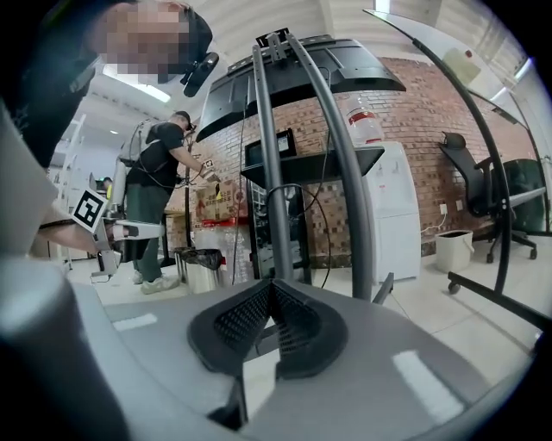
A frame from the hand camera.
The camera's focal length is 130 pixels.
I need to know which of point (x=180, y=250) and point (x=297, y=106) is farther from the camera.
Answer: Point (x=297, y=106)
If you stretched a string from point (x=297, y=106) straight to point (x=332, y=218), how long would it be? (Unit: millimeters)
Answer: 1217 millimeters
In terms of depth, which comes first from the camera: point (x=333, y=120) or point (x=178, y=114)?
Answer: Point (x=333, y=120)
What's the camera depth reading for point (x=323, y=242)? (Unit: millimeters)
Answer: 1038 millimeters
